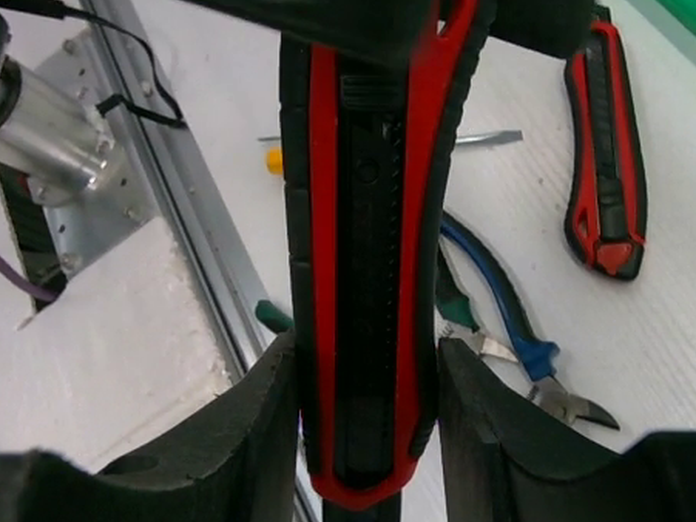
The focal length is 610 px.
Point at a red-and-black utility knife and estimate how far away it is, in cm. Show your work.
Location: (607, 206)
Opposite edges: (574, 143), (639, 143)
Apparent span = 639 - 574 = 65 px
Physical span ≈ 3.2 cm
Distance = focal length * physical span / apparent span = 610 * 3.2 / 65 = 30.0 cm
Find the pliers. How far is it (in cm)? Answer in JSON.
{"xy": [534, 352], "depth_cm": 29.1}
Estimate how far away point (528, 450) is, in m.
0.077
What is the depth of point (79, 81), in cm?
47.5
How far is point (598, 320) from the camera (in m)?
0.305
